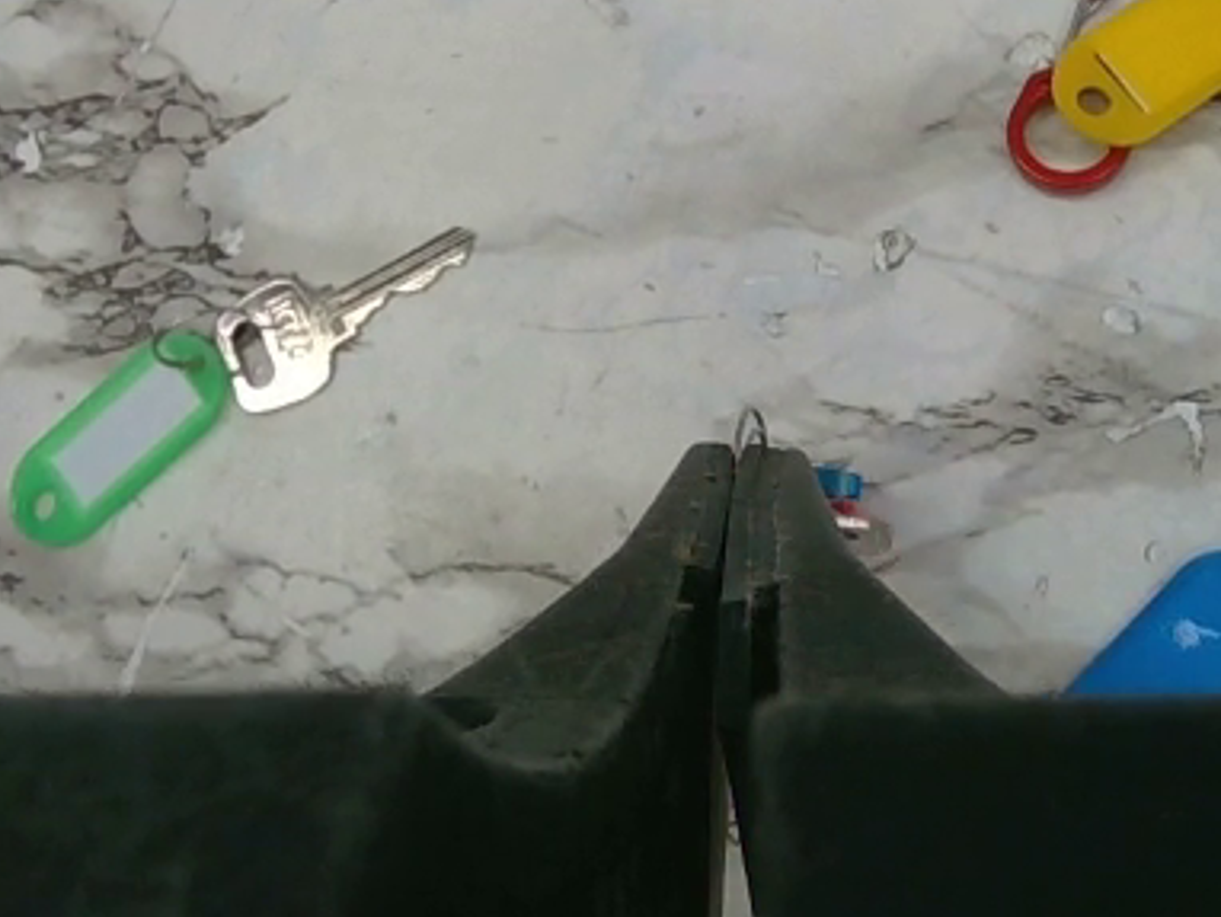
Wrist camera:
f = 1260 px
Operator: Suppose the green-tagged key at (142,420) stays put and the yellow tag at (1216,20) gets nudged toward it. Seen from the camera, does the yellow tag at (1216,20) slide left or right?
Robot: Left.
Operator: Of the yellow tag at (1216,20) or the green-tagged key at (142,420), which one would someone be wrong to call the one on the right in this photo?
Robot: The green-tagged key.
